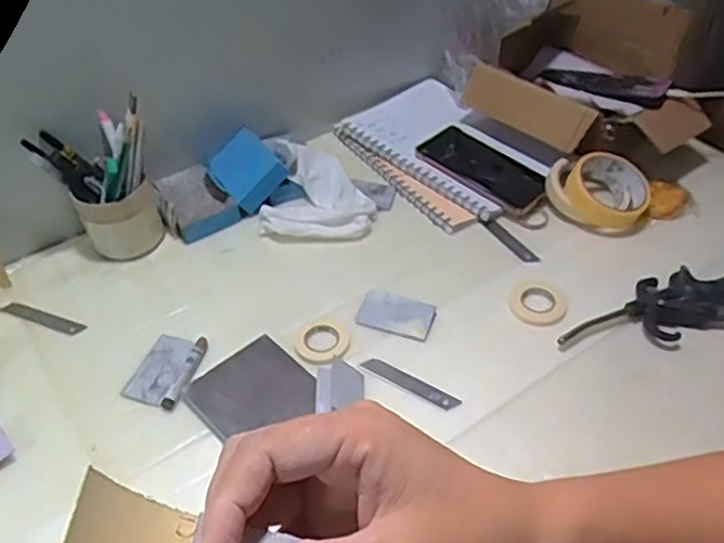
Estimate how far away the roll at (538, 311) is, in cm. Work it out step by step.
Endpoints: (508, 304), (566, 304)
Real size ≈ 5.8 cm
Size in the image = 566 − 508 = 58 px
Focal length ≈ 670 px
Depth = focal length × real size / size in the image = 670 × 5.8 / 58 = 67.0 cm
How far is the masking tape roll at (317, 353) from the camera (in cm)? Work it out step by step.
Endpoints: (294, 342), (350, 342)
Real size ≈ 5.3 cm
Size in the image = 350 − 294 = 56 px
Depth = focal length × real size / size in the image = 670 × 5.3 / 56 = 63.4 cm
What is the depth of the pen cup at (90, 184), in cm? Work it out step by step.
Endpoints: (99, 110), (155, 248)
Real size ≈ 15.7 cm
Size in the image = √((155 − 99)² + (248 − 110)²) = 149 px
Depth = focal length × real size / size in the image = 670 × 15.7 / 149 = 70.6 cm
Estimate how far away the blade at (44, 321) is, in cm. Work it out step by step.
Endpoints: (5, 305), (82, 331)
Real size ≈ 8.2 cm
Size in the image = √((82 − 5)² + (331 − 305)²) = 81 px
Depth = focal length × real size / size in the image = 670 × 8.2 / 81 = 67.8 cm
